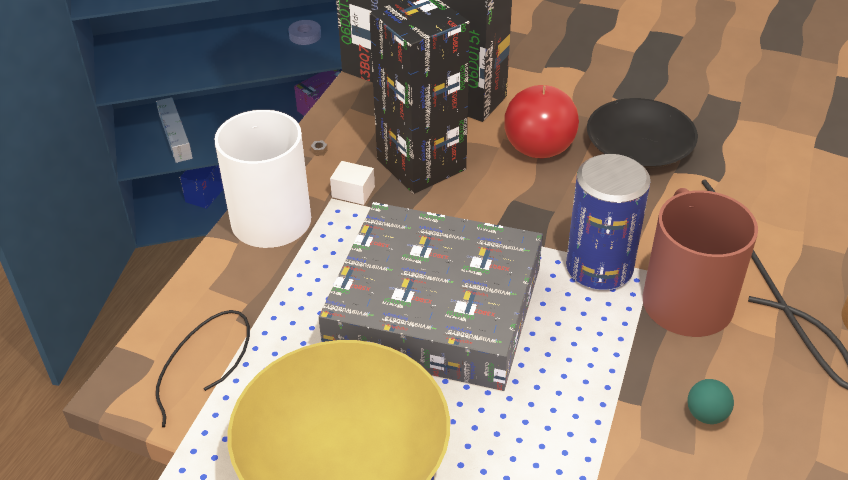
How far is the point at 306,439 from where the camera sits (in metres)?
0.86

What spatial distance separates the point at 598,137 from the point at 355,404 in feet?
1.45

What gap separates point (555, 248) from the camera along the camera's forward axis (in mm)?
1030

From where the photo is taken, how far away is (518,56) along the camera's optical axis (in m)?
1.28

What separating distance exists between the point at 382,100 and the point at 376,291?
23.5cm

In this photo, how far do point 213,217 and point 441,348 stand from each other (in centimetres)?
161.7

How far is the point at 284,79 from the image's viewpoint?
2450 mm

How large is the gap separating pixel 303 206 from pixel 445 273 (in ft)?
0.59

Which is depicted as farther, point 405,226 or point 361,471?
point 405,226

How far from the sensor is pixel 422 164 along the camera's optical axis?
1071mm

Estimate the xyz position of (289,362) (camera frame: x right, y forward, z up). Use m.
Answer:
(-0.115, 0.874, -0.105)

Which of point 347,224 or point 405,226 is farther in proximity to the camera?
point 347,224

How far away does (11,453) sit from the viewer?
1948mm

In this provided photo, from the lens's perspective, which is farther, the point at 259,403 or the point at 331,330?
the point at 331,330

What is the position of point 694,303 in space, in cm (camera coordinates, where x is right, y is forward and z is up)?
(24.2, 91.4, -5.7)

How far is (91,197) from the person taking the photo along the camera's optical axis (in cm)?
210.0

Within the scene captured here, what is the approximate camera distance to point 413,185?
3.551ft
